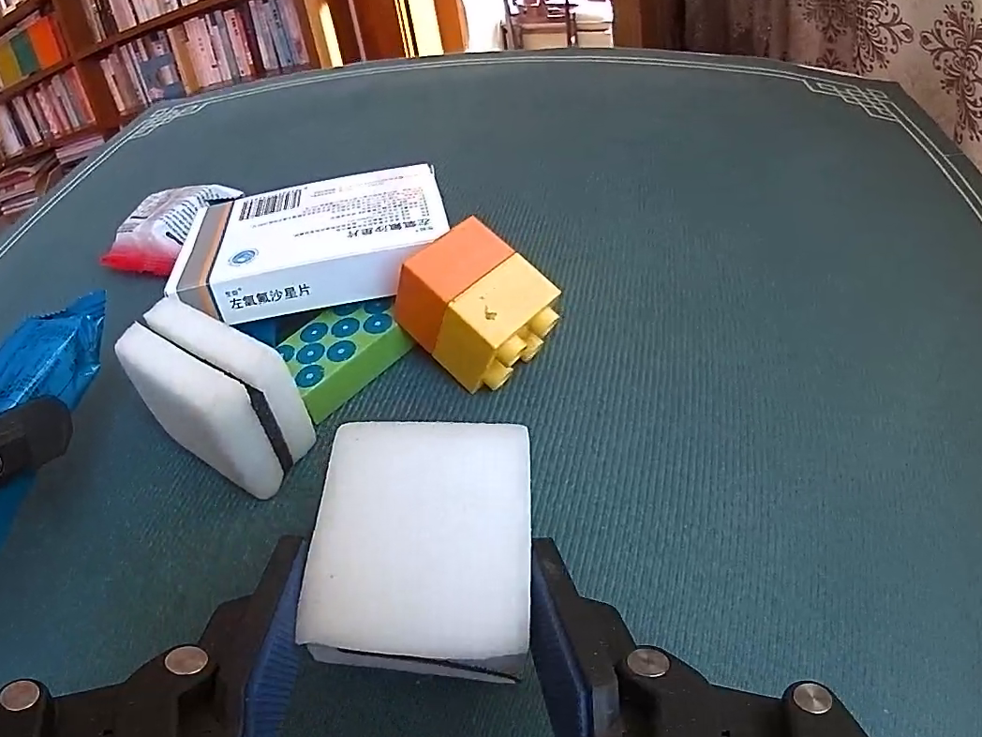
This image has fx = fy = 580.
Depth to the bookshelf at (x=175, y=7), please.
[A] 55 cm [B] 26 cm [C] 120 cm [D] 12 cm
C
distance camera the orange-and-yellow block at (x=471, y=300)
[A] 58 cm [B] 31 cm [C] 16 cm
C
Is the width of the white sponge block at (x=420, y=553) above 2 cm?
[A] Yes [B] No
A
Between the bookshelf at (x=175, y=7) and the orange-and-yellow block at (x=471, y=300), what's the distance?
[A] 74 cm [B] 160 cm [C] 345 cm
B
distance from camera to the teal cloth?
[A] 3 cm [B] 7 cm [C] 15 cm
C
